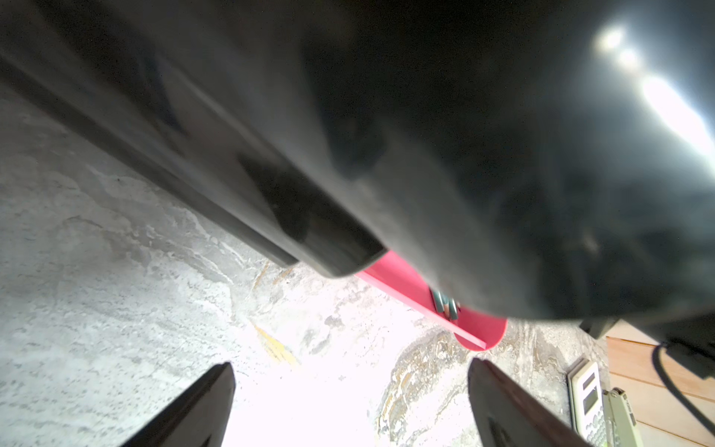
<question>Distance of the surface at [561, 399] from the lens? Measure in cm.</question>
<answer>35.8</answer>
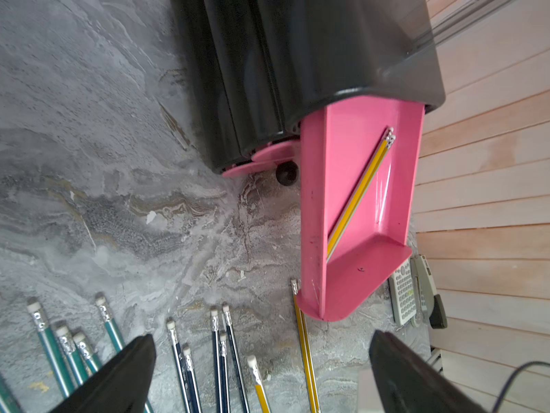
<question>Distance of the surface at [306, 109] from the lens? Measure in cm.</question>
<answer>14.2</answer>
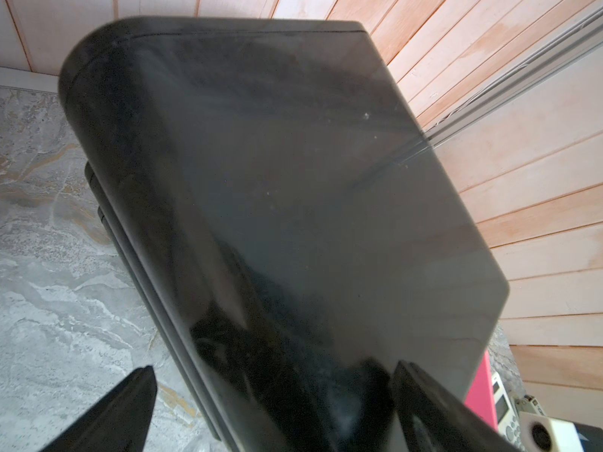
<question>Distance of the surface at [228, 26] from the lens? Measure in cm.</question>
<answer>11.9</answer>
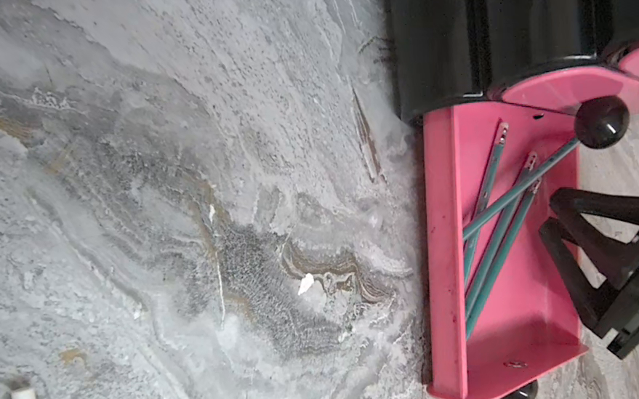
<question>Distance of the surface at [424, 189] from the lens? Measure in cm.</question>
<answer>32.7</answer>
